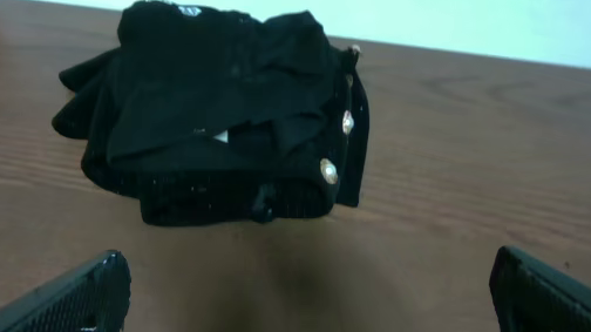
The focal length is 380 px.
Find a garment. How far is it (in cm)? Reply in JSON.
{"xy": [210, 74], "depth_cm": 37.0}
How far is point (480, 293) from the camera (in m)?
0.325
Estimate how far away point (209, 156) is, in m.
0.324
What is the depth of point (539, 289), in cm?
7.6
